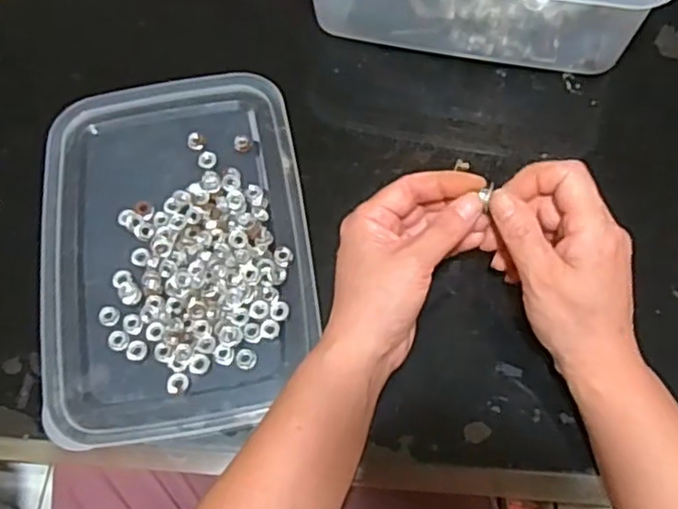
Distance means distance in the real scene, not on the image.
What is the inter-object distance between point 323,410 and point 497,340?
12.0cm

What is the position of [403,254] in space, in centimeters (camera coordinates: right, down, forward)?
(3.4, 0.0, 36.5)

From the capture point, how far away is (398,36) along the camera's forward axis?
1.617 ft

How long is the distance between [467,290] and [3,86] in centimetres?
36.8

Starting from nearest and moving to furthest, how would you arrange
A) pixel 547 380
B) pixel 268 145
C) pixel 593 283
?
pixel 593 283, pixel 547 380, pixel 268 145

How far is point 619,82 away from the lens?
1.569 feet

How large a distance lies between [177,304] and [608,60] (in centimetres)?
33.3

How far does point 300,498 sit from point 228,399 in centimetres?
8.7

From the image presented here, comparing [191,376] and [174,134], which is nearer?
[191,376]

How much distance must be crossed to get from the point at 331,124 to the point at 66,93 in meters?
0.20

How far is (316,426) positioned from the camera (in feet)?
1.14

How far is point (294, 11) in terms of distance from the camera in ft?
1.63

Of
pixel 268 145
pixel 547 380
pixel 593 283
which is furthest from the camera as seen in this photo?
pixel 268 145

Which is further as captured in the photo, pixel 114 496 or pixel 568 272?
pixel 114 496

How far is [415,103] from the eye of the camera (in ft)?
1.57

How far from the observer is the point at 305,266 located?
425mm

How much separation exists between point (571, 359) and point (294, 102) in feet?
0.83

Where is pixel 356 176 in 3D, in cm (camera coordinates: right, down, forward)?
(1.2, -5.2, 45.7)

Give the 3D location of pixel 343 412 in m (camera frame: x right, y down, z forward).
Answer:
(0.002, 0.082, 0.355)

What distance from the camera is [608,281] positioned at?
34.9 cm

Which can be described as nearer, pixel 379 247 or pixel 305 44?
pixel 379 247

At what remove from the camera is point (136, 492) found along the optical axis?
436 mm

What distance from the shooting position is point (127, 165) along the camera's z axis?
0.46 m
